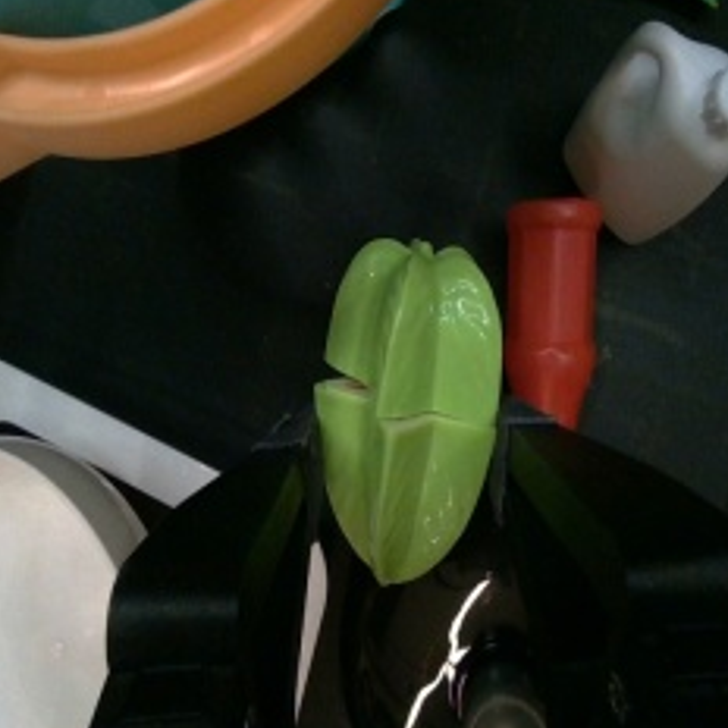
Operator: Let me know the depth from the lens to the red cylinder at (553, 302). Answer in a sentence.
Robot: The red cylinder at (553, 302) sits 5.7 inches from the camera.
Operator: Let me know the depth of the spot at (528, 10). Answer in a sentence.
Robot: The spot at (528, 10) sits 6.7 inches from the camera.
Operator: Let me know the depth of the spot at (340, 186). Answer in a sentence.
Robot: The spot at (340, 186) sits 7.0 inches from the camera.
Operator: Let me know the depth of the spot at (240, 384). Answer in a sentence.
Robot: The spot at (240, 384) sits 7.1 inches from the camera.
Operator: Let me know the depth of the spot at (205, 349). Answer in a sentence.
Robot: The spot at (205, 349) sits 7.2 inches from the camera.
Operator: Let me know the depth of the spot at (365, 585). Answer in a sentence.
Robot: The spot at (365, 585) sits 6.6 inches from the camera.
